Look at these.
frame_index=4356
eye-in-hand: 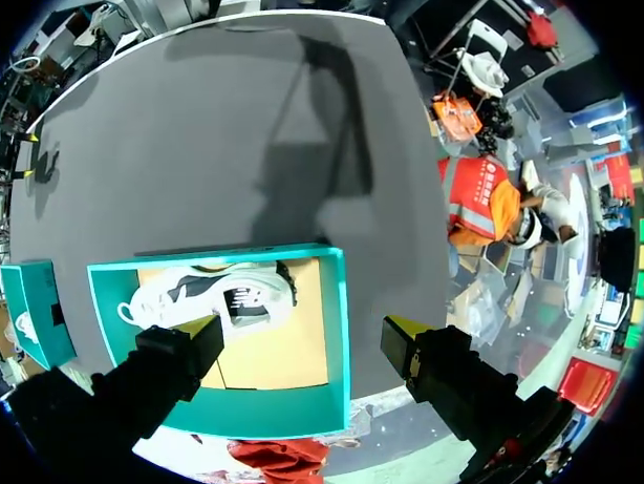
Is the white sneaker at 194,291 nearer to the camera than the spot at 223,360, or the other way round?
white sneaker at 194,291

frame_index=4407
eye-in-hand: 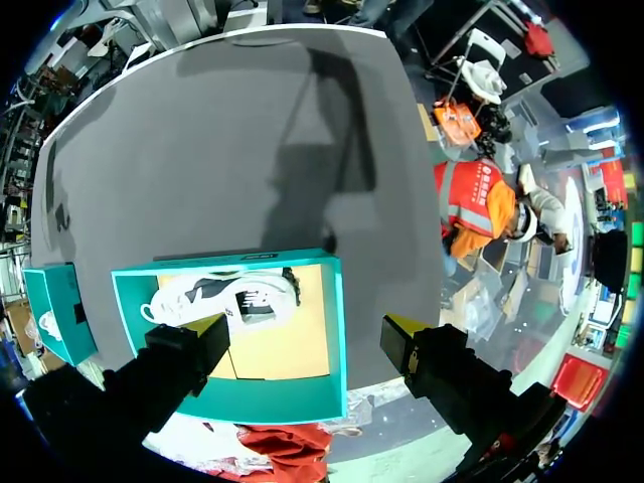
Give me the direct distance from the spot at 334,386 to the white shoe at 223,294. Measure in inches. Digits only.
10.6

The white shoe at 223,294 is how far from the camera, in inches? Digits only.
11.5

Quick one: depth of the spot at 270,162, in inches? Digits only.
15.3

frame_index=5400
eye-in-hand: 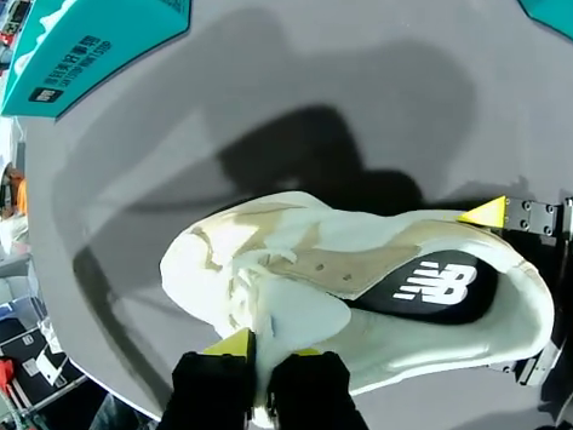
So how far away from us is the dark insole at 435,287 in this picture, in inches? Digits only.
5.9

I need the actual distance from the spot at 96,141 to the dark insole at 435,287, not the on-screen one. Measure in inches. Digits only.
17.2

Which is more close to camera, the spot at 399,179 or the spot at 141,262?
spot at 399,179

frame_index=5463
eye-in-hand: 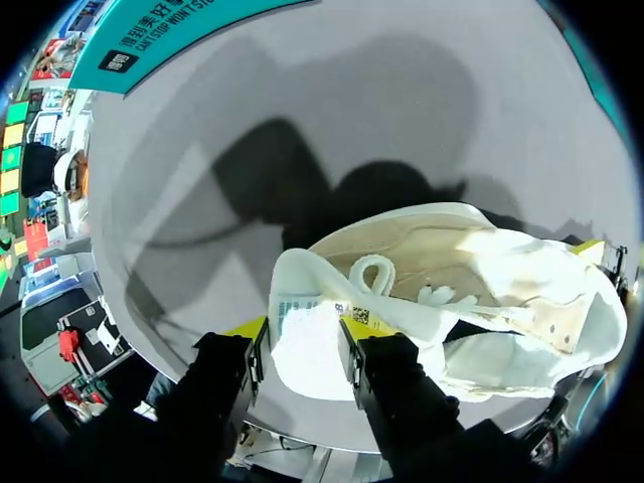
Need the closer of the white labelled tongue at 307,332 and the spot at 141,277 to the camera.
white labelled tongue at 307,332

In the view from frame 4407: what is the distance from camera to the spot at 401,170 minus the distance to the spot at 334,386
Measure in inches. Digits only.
3.0

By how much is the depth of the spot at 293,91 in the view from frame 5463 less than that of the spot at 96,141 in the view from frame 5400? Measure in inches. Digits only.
6.0

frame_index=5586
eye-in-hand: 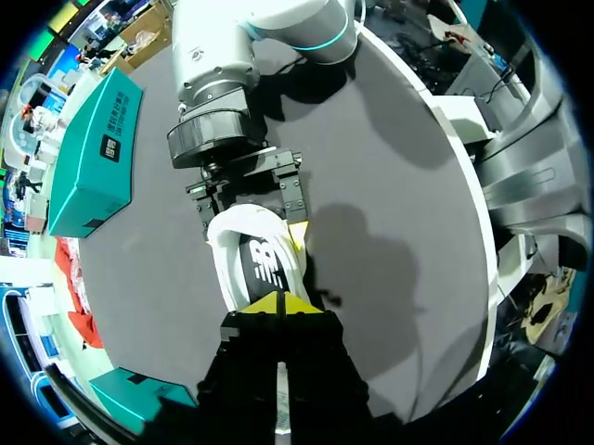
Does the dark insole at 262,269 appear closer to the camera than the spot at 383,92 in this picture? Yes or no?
Yes

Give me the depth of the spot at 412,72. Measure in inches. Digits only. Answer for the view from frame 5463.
4.3

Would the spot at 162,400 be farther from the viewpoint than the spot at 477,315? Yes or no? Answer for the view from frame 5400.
Yes

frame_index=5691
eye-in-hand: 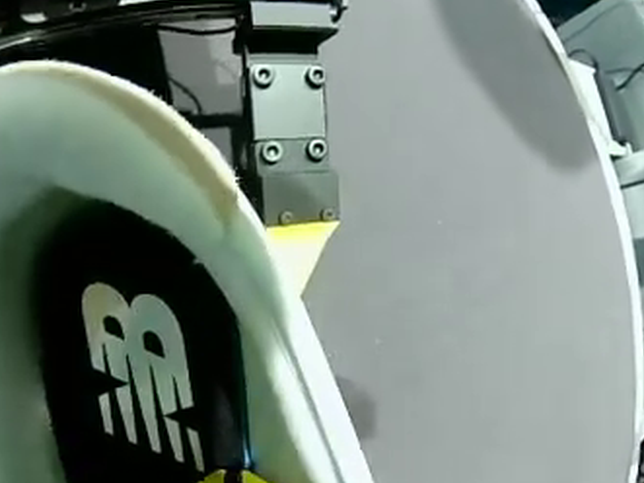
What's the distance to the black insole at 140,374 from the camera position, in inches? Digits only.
4.0

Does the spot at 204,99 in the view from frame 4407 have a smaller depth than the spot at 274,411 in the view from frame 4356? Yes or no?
No

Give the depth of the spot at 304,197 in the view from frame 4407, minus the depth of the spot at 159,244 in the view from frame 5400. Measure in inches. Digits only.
5.1

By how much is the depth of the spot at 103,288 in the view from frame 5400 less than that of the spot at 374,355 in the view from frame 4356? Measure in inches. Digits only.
3.5

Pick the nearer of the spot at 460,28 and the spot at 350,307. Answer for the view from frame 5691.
spot at 350,307

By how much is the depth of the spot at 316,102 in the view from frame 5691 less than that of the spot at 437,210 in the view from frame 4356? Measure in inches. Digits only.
12.4

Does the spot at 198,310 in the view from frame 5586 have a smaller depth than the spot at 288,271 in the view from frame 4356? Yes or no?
Yes

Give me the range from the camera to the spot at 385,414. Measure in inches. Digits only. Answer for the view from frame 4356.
43.2

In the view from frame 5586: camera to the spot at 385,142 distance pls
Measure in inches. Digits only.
10.1

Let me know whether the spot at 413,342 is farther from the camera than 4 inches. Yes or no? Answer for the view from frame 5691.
Yes

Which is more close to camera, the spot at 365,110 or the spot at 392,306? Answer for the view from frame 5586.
spot at 392,306

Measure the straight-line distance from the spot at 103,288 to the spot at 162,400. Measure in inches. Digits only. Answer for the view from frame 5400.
8.7

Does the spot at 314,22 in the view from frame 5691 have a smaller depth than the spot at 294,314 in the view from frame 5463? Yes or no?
Yes

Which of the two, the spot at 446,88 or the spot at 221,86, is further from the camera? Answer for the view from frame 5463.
spot at 221,86

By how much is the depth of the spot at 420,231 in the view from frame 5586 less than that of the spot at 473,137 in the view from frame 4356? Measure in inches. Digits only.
39.5

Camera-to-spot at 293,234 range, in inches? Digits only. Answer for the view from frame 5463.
6.6

